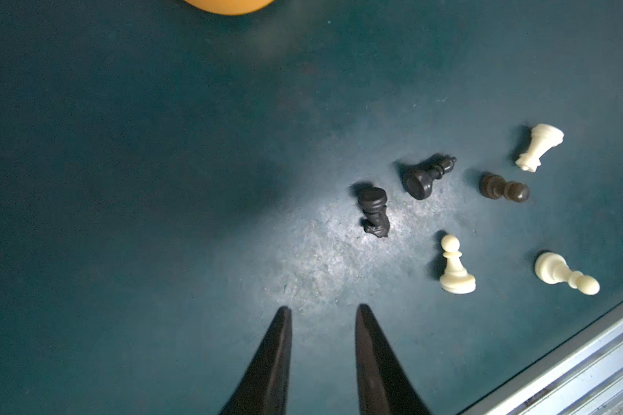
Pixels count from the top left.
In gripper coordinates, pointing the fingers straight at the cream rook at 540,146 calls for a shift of 14.1 cm to the right and 2.8 cm up.
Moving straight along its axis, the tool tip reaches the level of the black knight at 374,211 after 6.7 cm.
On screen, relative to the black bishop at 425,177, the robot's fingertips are lower.
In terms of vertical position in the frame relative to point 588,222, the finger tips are further down.
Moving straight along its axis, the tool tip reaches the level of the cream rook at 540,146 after 9.8 cm.
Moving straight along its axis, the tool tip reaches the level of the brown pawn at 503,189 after 8.3 cm.
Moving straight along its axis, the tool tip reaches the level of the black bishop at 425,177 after 7.5 cm.
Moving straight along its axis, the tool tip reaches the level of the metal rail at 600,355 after 6.4 cm.
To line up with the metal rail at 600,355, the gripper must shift right.
